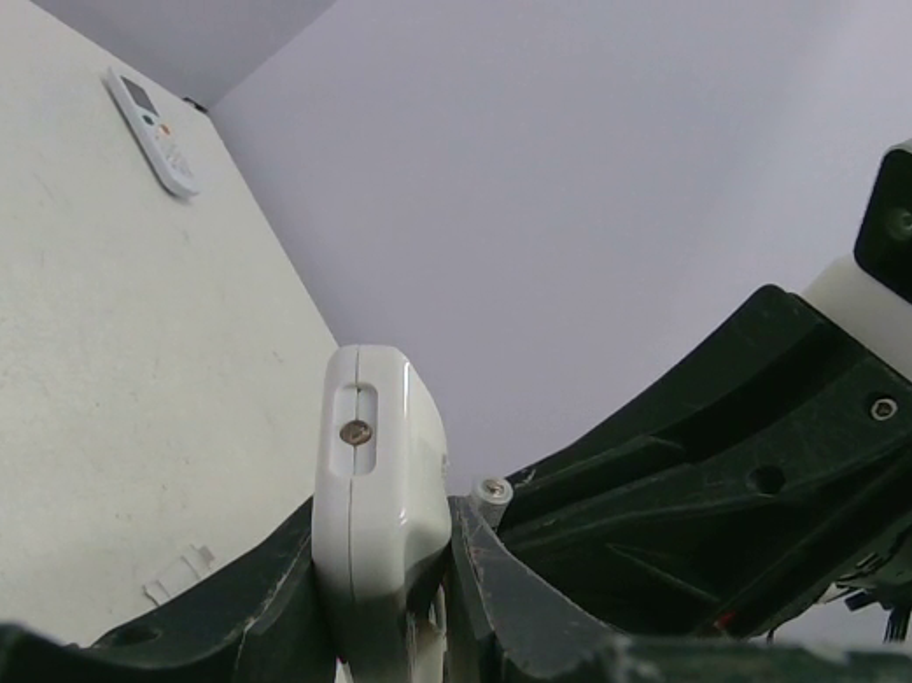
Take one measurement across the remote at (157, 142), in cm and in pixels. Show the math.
Actual size ≈ 13.5 cm
Opposite edges: (121, 76), (188, 197)
Size in the image = √((188 - 121)² + (197 - 76)²) = 138 px
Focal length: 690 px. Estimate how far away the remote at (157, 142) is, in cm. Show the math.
Distance from the camera = focal length × actual size / size in the image = 690 × 13.5 / 138 = 67.5 cm
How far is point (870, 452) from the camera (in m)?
0.17
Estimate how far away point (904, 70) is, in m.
0.70
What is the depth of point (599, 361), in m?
0.80
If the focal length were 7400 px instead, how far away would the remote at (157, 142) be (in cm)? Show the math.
Distance from the camera = focal length × actual size / size in the image = 7400 × 13.5 / 138 = 723.9 cm
